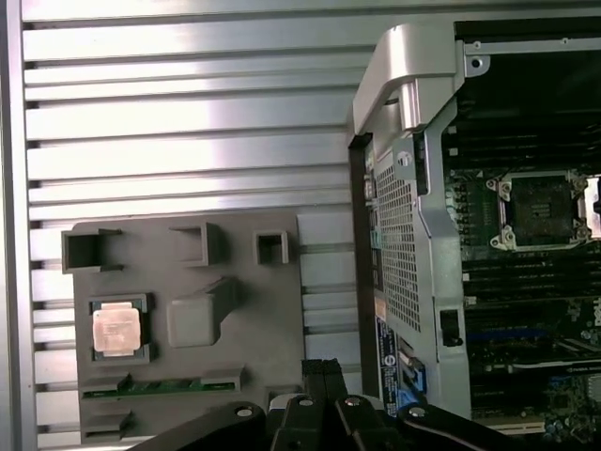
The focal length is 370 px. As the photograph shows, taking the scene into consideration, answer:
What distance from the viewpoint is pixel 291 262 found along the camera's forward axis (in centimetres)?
36.3

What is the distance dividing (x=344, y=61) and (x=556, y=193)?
0.242 meters

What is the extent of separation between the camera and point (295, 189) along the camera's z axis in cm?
37.1

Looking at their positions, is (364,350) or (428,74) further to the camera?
(364,350)

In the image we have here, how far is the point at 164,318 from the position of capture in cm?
35.8

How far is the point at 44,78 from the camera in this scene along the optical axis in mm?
370

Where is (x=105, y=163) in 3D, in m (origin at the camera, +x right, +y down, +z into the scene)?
(-0.192, -0.065, 0.368)

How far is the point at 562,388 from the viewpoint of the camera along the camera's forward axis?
349 mm

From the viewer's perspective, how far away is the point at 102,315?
34.2 centimetres

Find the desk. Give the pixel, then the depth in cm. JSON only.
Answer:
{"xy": [189, 104], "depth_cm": 37.1}

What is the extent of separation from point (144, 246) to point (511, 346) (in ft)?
1.122

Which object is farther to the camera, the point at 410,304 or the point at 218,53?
the point at 218,53

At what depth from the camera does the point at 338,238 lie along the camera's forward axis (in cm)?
37.0

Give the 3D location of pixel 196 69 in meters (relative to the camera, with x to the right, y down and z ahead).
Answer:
(-0.102, -0.161, 0.372)

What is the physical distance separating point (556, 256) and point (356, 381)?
22.6 centimetres

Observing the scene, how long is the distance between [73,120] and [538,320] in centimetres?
49.4

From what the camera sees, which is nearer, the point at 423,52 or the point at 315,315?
the point at 423,52

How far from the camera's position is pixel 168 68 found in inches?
14.64
